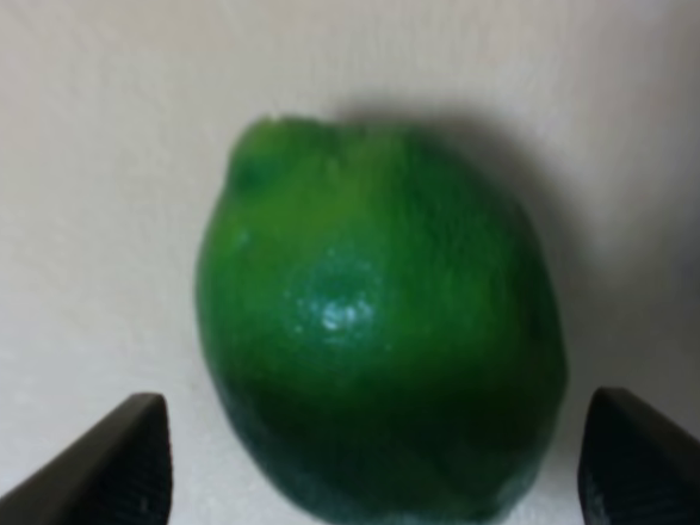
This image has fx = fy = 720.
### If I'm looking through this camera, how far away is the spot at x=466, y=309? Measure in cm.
10

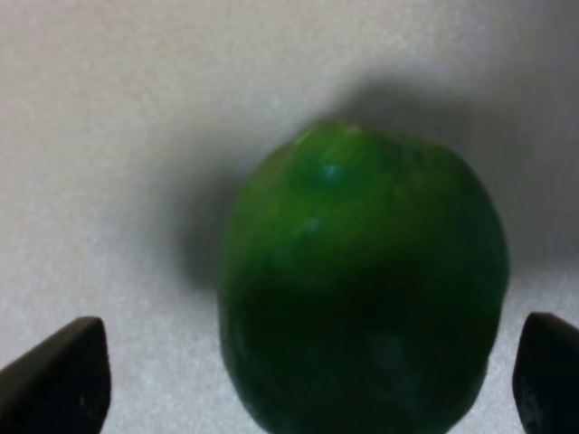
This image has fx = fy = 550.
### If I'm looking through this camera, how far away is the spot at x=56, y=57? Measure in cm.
12

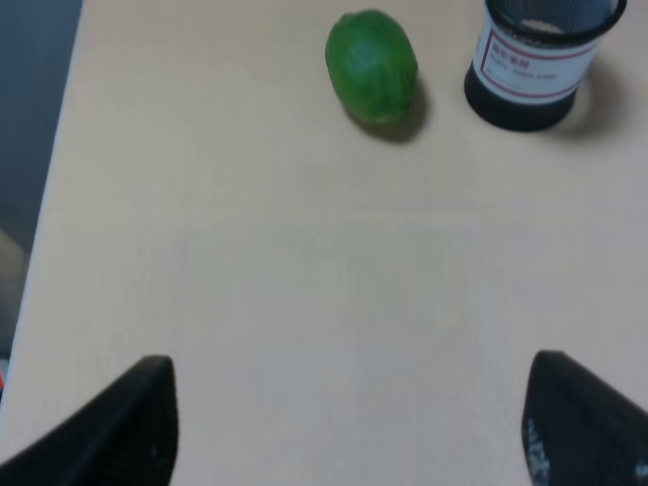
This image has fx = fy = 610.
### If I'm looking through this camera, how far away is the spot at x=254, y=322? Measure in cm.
38

